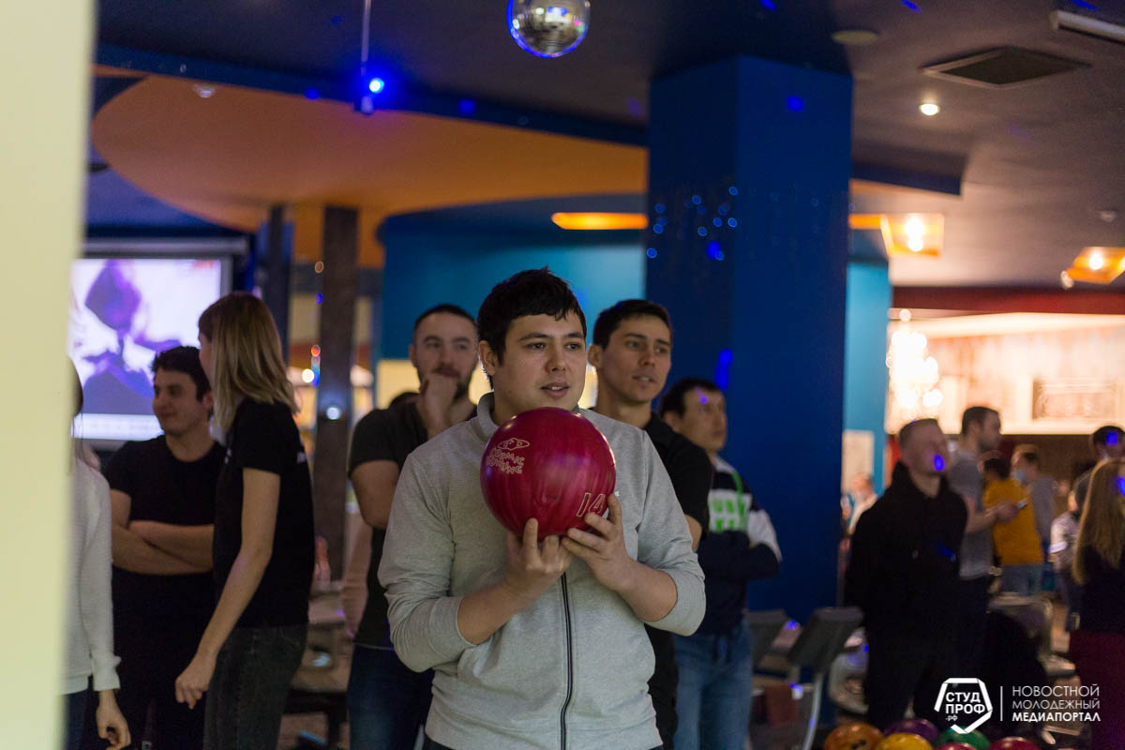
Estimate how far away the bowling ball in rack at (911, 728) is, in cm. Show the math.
Edges: (889, 728), (937, 740)
Real span ≈ 17.0 cm
Span in pixels = √((937 − 889)² + (740 − 728)²) = 49 px
Focal length ≈ 1140 px
Distance = focal length × real span ÷ span in pixels = 1140 × 17.0 ÷ 49 = 395.5 cm
